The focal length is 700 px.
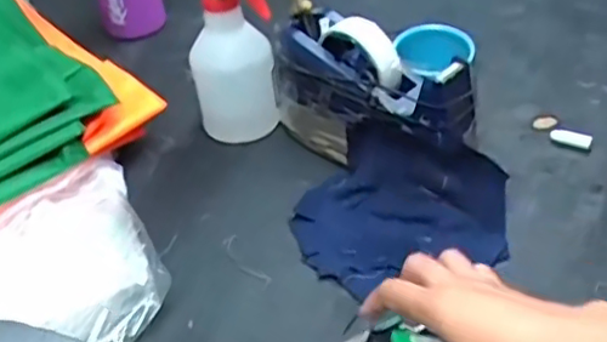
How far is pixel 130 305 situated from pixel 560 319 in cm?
30.7

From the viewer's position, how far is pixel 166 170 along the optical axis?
672mm

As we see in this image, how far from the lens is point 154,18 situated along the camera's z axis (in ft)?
2.850

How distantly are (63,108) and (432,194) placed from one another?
335 mm

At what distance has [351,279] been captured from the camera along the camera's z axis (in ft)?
1.795

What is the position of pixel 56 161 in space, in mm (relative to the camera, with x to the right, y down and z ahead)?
(-215, -8, 612)

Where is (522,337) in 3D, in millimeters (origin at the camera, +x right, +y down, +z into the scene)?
(119, 91, 382)

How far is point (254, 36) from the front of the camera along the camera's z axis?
2.187 feet

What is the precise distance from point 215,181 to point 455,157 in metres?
0.234

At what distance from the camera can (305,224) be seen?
0.597 meters

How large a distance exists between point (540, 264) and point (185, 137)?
36.7 centimetres

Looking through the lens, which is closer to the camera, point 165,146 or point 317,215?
point 317,215

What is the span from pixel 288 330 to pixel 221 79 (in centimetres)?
25.6

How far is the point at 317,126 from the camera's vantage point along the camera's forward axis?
0.655 meters

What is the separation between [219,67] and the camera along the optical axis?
2.161ft

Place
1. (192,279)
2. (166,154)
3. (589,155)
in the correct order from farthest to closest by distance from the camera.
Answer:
(166,154) > (589,155) > (192,279)

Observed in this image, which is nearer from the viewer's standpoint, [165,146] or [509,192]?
[509,192]

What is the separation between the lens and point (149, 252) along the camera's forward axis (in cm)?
58.0

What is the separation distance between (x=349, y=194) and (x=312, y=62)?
123mm

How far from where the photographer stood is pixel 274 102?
69.1 centimetres

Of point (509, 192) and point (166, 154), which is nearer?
point (509, 192)

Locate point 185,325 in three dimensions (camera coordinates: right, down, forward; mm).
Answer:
(-90, 117, 534)

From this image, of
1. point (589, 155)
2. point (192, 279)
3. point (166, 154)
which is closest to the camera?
point (192, 279)
